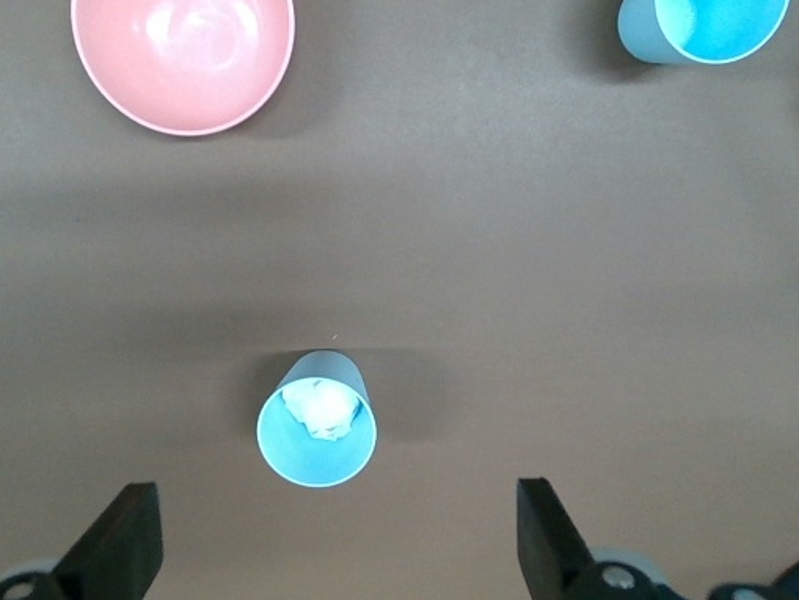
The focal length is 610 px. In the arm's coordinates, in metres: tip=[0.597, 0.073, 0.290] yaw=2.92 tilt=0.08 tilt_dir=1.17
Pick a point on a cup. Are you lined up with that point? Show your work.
Cup: at (710, 5)
Spot straight below the gripper: (367, 270)
Offset right in the picture ≈ 0.231 m
Offset up in the picture ≈ 0.180 m
Picture right, in the arm's axes = (cos(yaw), sin(yaw)) = (cos(2.92), sin(2.92)) = (-0.976, 0.220)
Picture up, in the arm's axes = (-sin(yaw), cos(yaw)) = (-0.220, -0.976)
Move = offset right * picture right + offset up * picture up = 0.231 * (-0.976, 0.220) + 0.180 * (-0.220, -0.976) = (-0.265, -0.125) m
Target = tip + move = (0.597, 0.073) + (-0.265, -0.125) = (0.332, -0.052) m
Distance to move = sqrt((-0.265)^2 + (-0.125)^2) = 0.293 m
Lined up (within 0.02 m)? 0.293 >= 0.02, so no
